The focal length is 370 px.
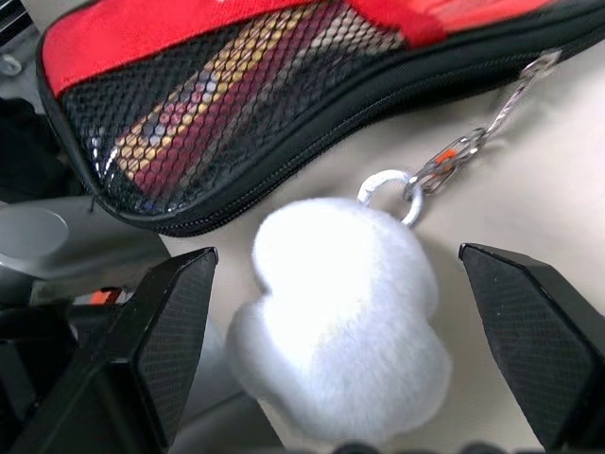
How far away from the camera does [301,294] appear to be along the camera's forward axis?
88mm

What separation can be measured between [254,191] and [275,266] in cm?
3.8

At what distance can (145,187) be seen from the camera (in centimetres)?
12.8

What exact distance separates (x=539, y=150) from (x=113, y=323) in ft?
0.41

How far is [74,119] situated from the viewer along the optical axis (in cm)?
14.2

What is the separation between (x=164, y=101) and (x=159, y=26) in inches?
1.39

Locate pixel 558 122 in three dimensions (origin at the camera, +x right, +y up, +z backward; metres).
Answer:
(0.082, 0.033, -0.116)

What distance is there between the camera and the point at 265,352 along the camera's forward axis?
0.285 feet

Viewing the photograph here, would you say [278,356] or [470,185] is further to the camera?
[470,185]

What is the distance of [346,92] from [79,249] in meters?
0.32

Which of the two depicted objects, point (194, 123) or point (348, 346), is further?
point (194, 123)

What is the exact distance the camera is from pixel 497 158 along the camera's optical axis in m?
0.12

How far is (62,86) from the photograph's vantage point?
0.15m

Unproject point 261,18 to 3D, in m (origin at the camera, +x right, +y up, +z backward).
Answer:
(-0.013, 0.077, -0.136)

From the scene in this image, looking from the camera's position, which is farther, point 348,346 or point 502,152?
point 502,152

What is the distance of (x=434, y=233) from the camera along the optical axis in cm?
11.7

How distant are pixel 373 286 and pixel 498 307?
29 mm

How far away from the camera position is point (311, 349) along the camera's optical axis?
83 mm

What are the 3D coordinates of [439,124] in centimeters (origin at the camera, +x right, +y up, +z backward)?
(4.7, 3.4, -12.3)

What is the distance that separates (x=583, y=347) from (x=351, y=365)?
0.04 metres

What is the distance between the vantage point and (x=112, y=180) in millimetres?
130
